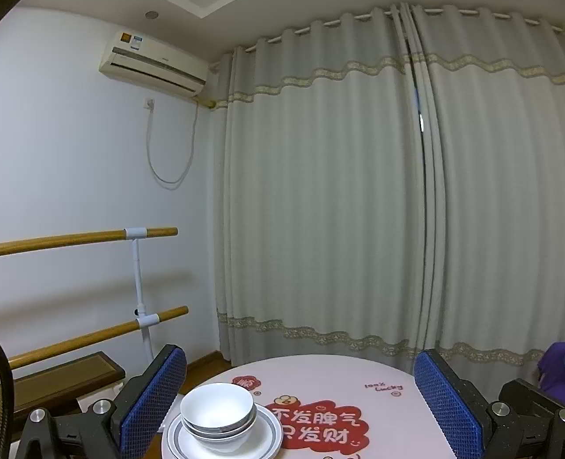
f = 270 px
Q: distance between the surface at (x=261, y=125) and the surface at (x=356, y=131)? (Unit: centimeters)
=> approx. 58.4 cm
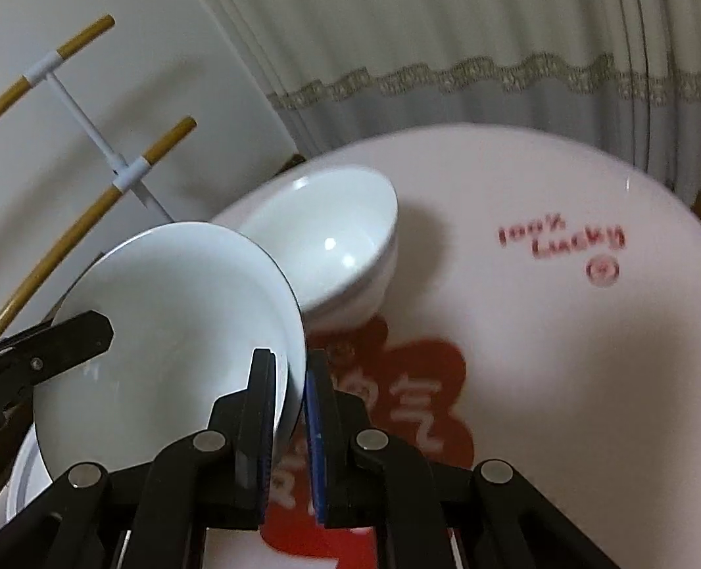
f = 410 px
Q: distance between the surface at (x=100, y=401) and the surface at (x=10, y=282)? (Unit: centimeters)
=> approx. 122.6 cm
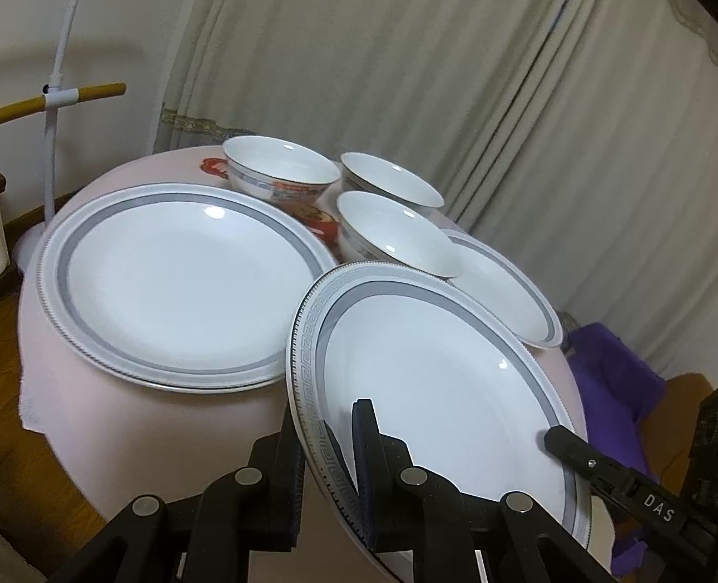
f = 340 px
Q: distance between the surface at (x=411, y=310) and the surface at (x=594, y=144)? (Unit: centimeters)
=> approx. 103.2 cm
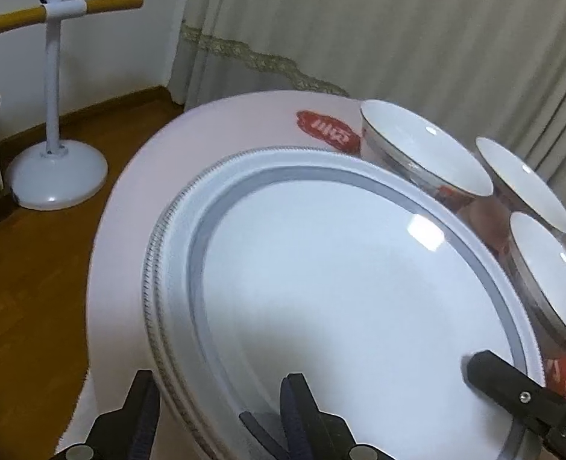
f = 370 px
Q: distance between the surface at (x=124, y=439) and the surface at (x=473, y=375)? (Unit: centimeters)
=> approx. 17.1 cm
